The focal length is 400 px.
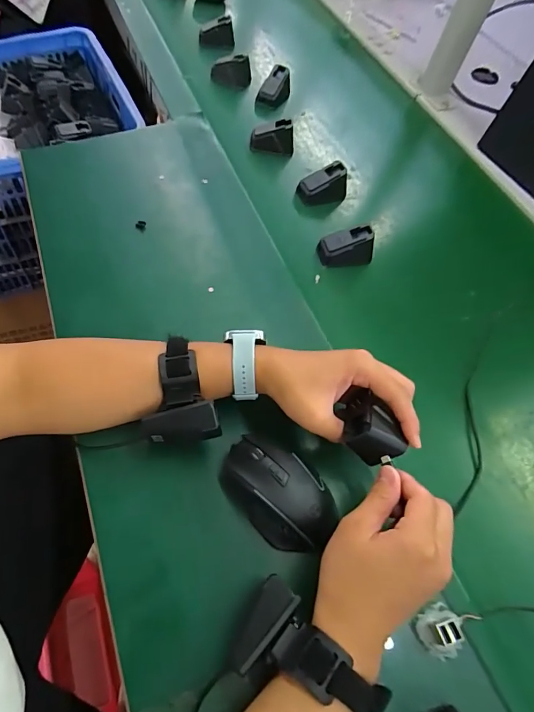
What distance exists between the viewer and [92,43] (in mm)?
839

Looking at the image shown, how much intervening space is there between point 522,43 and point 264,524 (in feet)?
3.182

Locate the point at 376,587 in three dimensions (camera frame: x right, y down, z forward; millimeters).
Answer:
(72, 164, 285)

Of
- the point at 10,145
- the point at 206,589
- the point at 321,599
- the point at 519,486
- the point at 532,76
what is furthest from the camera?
the point at 10,145

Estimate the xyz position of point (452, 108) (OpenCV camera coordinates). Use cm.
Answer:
(31.4, -43.4, 80.9)

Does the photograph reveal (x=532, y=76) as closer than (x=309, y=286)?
No

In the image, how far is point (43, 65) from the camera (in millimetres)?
811

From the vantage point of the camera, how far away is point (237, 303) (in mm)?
498

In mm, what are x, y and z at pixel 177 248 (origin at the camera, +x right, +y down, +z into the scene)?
(-125, -137, 527)

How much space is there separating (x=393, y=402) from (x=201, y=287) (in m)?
0.267

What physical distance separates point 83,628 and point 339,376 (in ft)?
2.931

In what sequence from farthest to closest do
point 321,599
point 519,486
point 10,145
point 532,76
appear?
point 10,145, point 532,76, point 519,486, point 321,599

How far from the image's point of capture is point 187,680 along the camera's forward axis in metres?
0.292

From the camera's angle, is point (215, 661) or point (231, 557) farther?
point (231, 557)

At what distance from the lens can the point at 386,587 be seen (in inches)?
11.19

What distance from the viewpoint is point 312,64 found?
103.8cm

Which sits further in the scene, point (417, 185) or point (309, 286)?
point (417, 185)

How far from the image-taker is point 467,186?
740 mm

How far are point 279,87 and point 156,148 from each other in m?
0.261

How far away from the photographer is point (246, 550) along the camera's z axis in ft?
1.160

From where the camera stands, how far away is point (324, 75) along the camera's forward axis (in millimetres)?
1003

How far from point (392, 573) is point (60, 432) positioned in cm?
30.8

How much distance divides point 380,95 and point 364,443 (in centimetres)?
76.8
